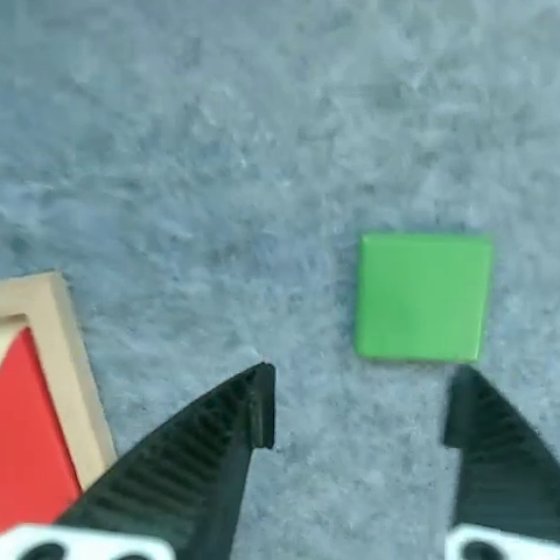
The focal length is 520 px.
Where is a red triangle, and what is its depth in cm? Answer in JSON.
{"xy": [8, 475], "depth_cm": 16.7}
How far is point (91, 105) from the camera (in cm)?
15.3
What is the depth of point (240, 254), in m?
0.158
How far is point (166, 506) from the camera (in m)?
0.082
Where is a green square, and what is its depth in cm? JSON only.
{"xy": [424, 288], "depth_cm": 14.7}
